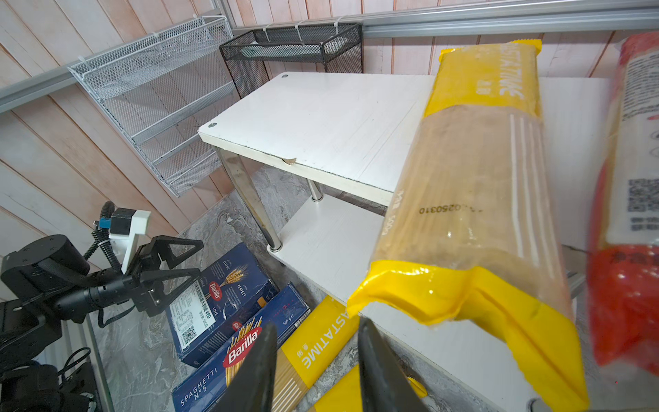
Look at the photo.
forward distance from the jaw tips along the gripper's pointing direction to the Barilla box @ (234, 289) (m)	0.285
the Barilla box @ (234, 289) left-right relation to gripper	left
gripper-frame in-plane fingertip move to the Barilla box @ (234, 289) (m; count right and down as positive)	(-0.170, 0.271)
